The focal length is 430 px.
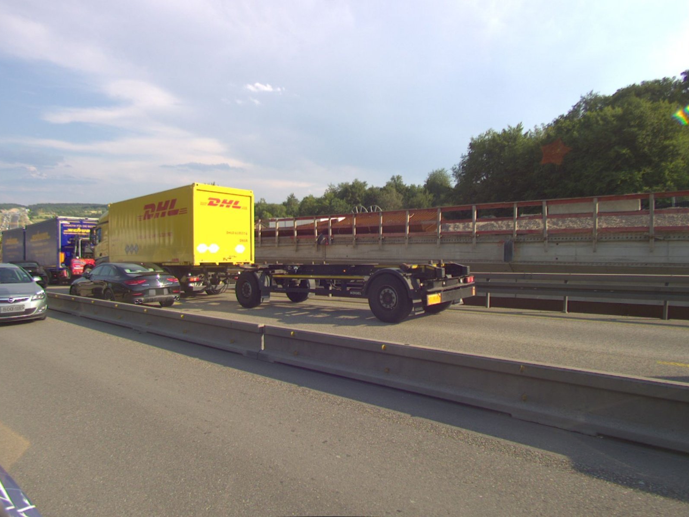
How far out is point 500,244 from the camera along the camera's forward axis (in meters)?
17.7

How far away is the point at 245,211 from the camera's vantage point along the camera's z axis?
53.0ft

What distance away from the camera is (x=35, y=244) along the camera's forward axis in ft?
93.1

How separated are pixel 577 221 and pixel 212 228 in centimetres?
1460

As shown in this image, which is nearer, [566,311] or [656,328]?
[656,328]

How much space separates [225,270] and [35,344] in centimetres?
865

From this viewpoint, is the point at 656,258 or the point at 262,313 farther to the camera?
the point at 656,258

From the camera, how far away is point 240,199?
16.0 m

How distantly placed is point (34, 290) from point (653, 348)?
1336 centimetres

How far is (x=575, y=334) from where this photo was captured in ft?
25.5

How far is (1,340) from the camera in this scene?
8.04 m

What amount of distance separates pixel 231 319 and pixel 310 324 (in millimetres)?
2252

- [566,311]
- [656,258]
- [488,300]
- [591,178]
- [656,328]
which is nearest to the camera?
[656,328]

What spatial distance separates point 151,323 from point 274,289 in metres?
3.93

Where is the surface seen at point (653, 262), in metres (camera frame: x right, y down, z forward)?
(10.32, 0.13, 14.70)

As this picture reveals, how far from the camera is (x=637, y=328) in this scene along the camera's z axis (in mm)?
8439

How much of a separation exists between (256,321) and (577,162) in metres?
59.1

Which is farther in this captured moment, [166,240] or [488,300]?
[166,240]

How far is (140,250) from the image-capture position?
17.0 meters

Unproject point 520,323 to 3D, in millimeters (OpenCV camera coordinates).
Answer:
(3717, 1343, 9194)

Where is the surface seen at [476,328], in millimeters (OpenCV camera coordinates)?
(2618, 1358, 8624)

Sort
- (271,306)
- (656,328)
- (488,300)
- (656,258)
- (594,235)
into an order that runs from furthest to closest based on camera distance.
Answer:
(594,235) → (656,258) → (271,306) → (488,300) → (656,328)

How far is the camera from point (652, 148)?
51.9 meters
